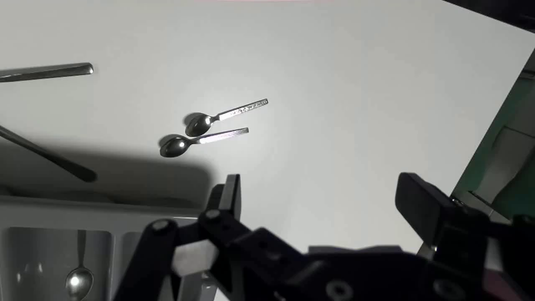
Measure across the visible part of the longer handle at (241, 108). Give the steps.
True size: about 8.0 cm
Endpoints: (217, 117), (267, 100)
Size in pixels = sqrt((267 - 217)^2 + (117 - 100)^2) = 53 px
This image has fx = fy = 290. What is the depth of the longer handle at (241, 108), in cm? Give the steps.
Depth = focal length * true size / size in pixels = 290 * 8.0 / 53 = 43.8 cm
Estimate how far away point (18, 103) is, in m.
0.359
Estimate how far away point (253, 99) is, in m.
0.429
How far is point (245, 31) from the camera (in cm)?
38.5
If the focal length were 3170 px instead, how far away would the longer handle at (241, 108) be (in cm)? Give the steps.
Depth = focal length * true size / size in pixels = 3170 * 8.0 / 53 = 478.5 cm
